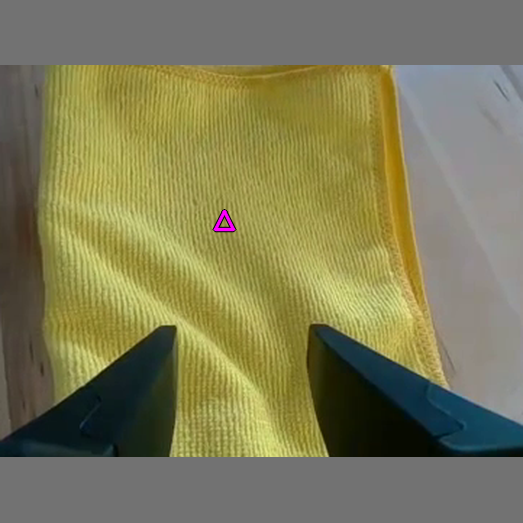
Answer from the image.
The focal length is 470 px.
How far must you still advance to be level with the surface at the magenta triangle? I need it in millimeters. 104 millimetres
